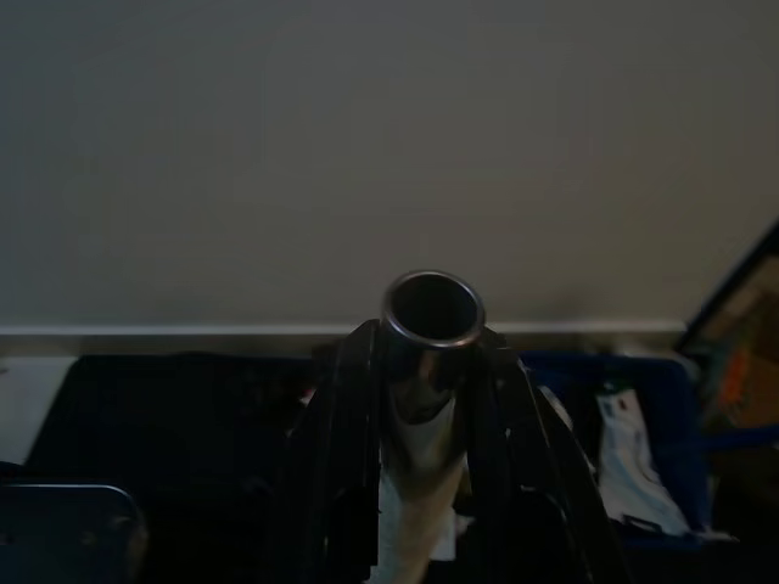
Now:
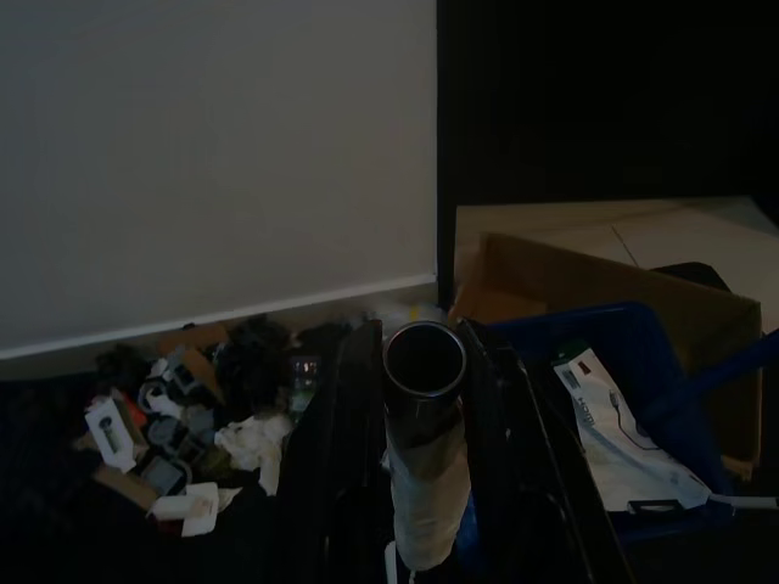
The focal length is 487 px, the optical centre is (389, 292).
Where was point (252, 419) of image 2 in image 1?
hidden
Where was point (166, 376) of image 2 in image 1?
hidden
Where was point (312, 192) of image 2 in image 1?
[637, 232]
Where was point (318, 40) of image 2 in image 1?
[761, 89]
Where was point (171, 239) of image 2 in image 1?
[477, 251]
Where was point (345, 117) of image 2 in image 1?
[724, 167]
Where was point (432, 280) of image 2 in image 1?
[682, 329]
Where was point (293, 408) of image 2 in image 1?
hidden
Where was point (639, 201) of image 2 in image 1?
out of view
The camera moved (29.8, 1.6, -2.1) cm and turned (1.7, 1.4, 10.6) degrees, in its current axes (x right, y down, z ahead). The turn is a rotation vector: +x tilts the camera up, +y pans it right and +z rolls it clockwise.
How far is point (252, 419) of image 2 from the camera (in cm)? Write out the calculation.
In image 1: hidden, so can't triangulate
Estimated depth ≈ 54.0 cm
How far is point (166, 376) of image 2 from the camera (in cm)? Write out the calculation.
In image 1: hidden, so can't triangulate
Estimated depth ≈ 59.5 cm
